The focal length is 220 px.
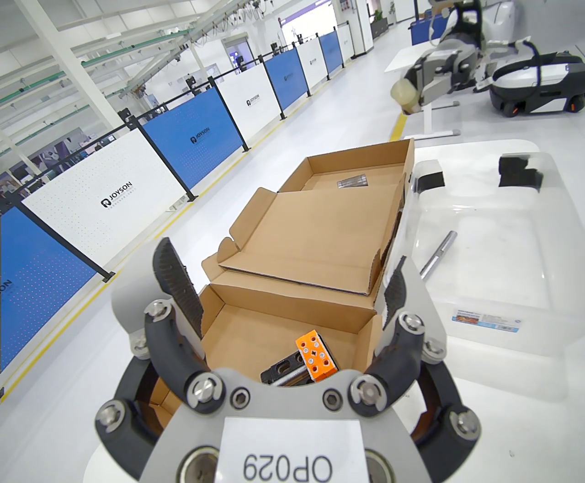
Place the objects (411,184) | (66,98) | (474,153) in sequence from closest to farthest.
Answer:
1. (411,184)
2. (474,153)
3. (66,98)

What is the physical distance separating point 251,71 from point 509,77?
11.970 ft

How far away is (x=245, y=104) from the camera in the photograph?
3709 mm

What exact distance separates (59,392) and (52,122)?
11.829 feet

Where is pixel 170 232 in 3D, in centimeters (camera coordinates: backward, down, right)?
(-263.6, -17.1, -138.1)

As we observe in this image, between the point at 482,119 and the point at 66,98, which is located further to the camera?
the point at 66,98

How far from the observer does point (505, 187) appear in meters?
0.400

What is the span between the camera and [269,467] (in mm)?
47

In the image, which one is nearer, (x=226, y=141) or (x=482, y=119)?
(x=482, y=119)

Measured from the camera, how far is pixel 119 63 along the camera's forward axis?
3640 mm

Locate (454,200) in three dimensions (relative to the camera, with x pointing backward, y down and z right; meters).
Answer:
(-0.428, -0.093, 0.342)

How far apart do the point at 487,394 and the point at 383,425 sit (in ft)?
0.904

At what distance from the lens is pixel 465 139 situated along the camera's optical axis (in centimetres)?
171.1

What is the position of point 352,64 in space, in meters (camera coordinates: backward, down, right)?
(-6.064, -5.252, 1.975)

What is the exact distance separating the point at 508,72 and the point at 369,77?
3304 millimetres

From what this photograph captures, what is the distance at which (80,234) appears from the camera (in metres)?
2.193

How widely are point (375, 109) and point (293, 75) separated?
8.674ft

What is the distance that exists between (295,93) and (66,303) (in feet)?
17.448

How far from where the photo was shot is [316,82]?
5.259 meters

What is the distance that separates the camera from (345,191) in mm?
488

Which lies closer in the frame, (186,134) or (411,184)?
(411,184)

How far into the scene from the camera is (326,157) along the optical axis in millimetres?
698

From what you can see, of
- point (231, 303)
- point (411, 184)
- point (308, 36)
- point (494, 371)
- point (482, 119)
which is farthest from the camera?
point (308, 36)
